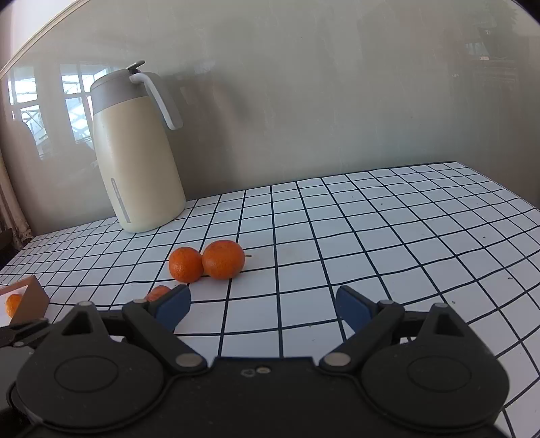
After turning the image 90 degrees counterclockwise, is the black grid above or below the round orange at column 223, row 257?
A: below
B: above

B: above

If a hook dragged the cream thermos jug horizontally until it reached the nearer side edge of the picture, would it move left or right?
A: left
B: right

A: left

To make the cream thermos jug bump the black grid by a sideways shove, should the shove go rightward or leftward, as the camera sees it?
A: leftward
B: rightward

B: rightward

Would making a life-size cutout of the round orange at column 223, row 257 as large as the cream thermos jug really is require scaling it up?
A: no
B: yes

B: yes

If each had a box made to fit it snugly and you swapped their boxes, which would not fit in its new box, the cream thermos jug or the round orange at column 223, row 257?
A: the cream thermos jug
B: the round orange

A: the cream thermos jug

